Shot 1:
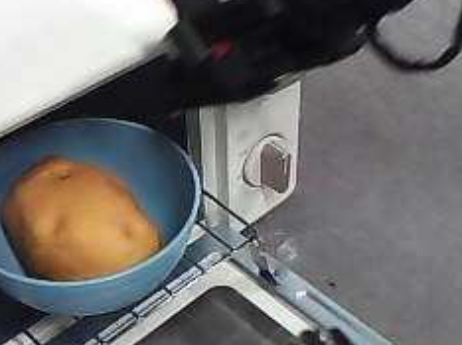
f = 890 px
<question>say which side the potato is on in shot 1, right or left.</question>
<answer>Left.</answer>
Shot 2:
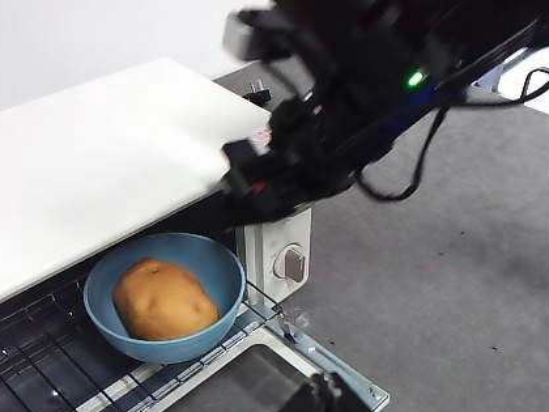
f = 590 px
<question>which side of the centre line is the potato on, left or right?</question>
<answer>Left.</answer>
